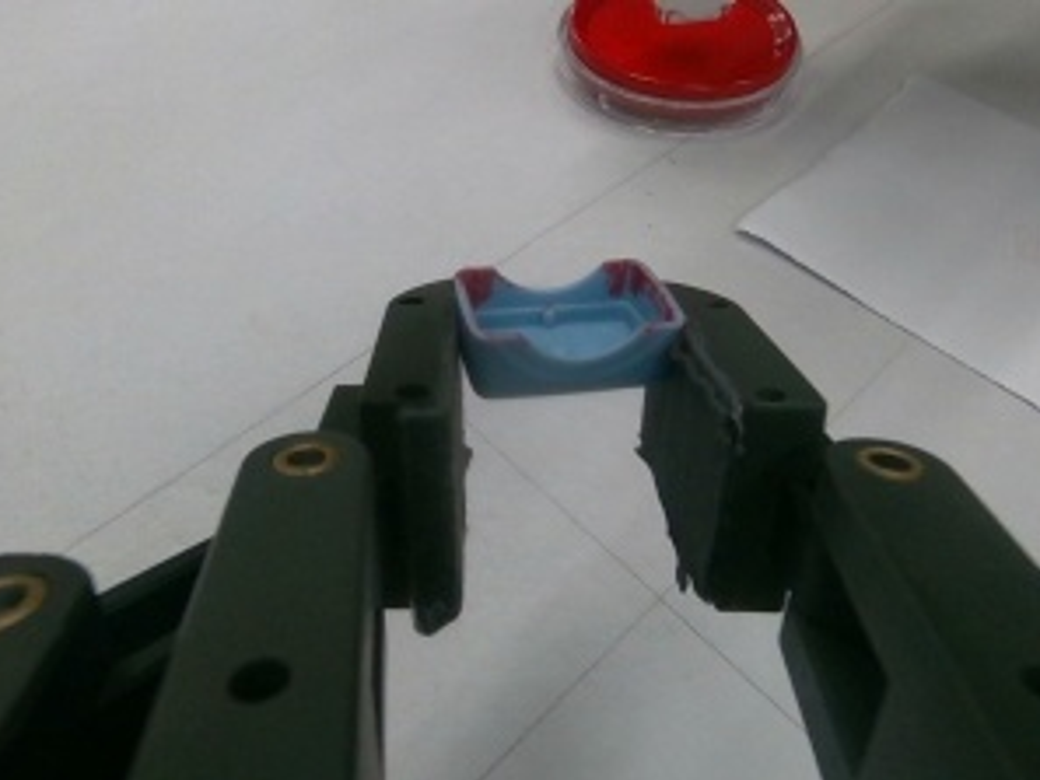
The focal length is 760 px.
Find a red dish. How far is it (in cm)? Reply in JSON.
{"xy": [677, 54], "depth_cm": 24.5}
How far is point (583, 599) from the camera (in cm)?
15.5
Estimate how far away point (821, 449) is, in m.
0.081
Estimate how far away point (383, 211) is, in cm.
21.9
